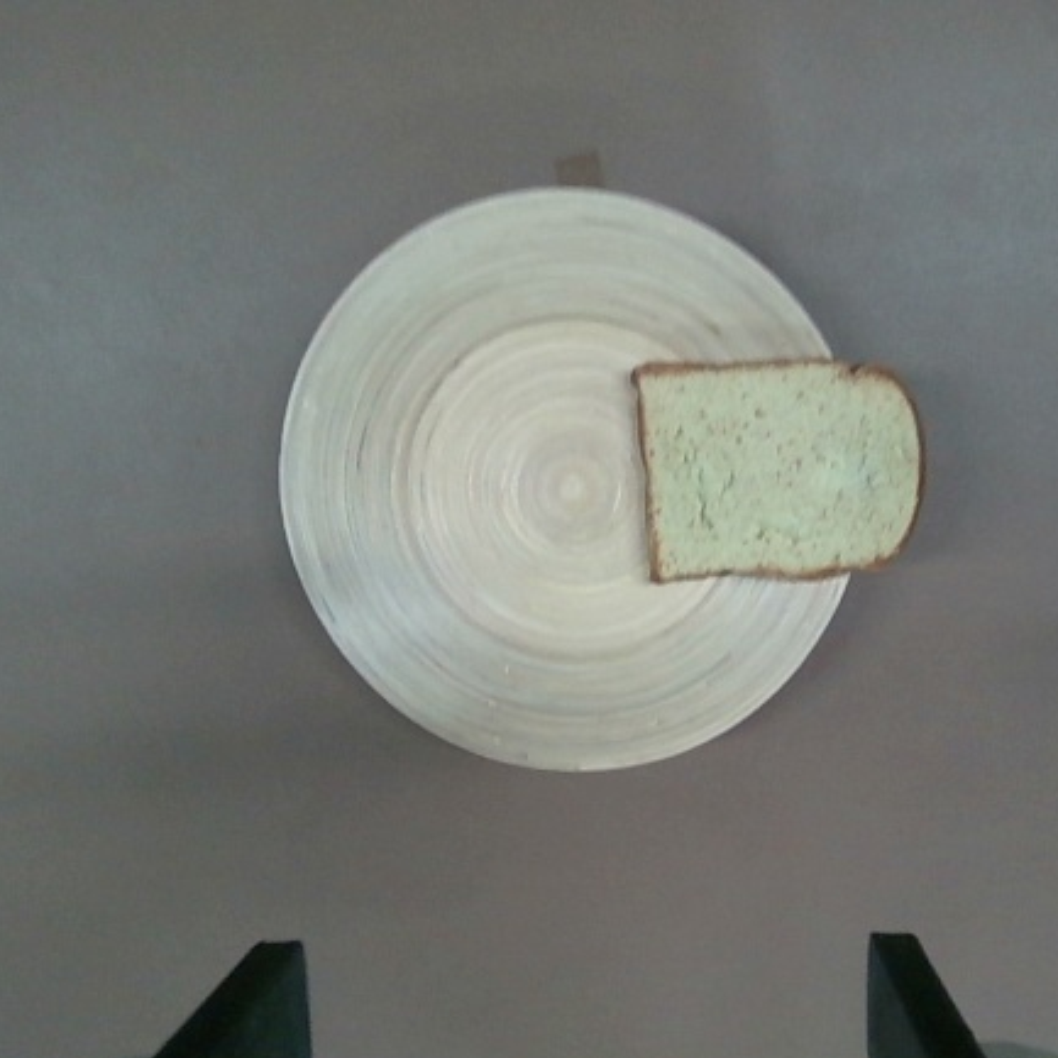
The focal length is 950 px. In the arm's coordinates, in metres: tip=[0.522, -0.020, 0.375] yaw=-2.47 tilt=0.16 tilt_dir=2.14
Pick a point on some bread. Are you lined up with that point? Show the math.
Bread: at (783, 465)
Where the gripper would land: (644, 541)
Error right in the picture ≈ 0.072 m
Error up in the picture ≈ 0.047 m
Picture right, in the arm's axes = (cos(yaw), sin(yaw)) = (cos(-2.47), sin(-2.47)) = (-0.783, -0.622)
Picture up, in the arm's axes = (-sin(yaw), cos(yaw)) = (0.622, -0.783)
Move = error right × picture right + error up × picture up = 0.072 × (-0.783, -0.622) + 0.047 × (0.622, -0.783) = (-0.027, -0.082) m
Goal = tip + move = (0.522, -0.020) + (-0.027, -0.082) = (0.495, -0.102) m
Distance to move = √((-0.027)² + (-0.082)²) = 0.086 m
Lined up (within 0.02 m)? 0.086 ≥ 0.02, so no
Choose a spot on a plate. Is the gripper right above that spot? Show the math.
Plate: at (463, 475)
Where the gripper would land: (644, 541)
Error right in the picture ≈ -0.099 m
Error up in the picture ≈ 0.040 m
Picture right, in the arm's axes = (cos(yaw), sin(yaw)) = (cos(-2.47), sin(-2.47)) = (-0.783, -0.622)
Picture up, in the arm's axes = (-sin(yaw), cos(yaw)) = (0.622, -0.783)
Move = error right × picture right + error up × picture up = -0.099 × (-0.783, -0.622) + 0.040 × (0.622, -0.783) = (0.102, 0.030) m
Goal = tip + move = (0.522, -0.020) + (0.102, 0.030) = (0.624, 0.010) m
Distance to move = √(0.102² + 0.030²) = 0.106 m
Lined up (within 0.02 m)? 0.106 ≥ 0.02, so no
